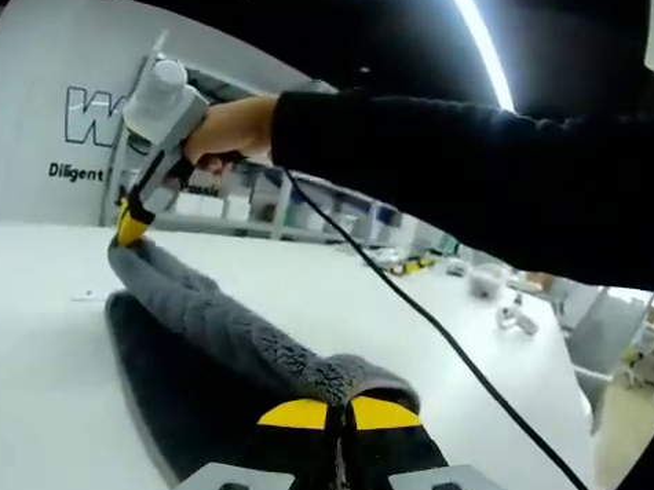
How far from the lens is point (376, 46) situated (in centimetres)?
255.1

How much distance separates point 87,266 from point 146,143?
2.125m

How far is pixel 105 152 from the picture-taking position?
1785 mm

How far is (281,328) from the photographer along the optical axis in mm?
395

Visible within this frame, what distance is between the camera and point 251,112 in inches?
9.65

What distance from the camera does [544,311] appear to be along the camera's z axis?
1005 mm

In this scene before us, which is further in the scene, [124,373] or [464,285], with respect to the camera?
[464,285]

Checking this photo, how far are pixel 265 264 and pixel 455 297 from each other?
0.625 metres

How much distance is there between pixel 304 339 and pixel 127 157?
94.37 inches

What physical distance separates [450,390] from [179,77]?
0.436 meters

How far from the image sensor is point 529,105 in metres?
2.608

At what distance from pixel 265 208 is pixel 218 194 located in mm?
549

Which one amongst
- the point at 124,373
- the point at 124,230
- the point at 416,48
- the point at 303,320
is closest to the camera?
the point at 124,373

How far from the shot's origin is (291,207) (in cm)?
306.2

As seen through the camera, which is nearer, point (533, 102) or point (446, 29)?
point (446, 29)

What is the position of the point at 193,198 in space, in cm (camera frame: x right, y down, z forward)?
(-110.4, -39.6, 223.0)

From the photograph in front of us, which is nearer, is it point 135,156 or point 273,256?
point 273,256

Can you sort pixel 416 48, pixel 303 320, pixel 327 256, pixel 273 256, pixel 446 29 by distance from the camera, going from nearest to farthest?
pixel 303 320
pixel 273 256
pixel 327 256
pixel 446 29
pixel 416 48

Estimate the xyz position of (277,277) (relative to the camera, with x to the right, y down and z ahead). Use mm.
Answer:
(-118, 76, 685)

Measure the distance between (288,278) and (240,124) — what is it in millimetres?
478

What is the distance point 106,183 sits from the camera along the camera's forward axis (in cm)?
187.1

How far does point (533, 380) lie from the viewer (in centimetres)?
33.8

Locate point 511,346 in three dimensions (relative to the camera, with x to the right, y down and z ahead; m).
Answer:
(0.384, 0.204, 0.494)
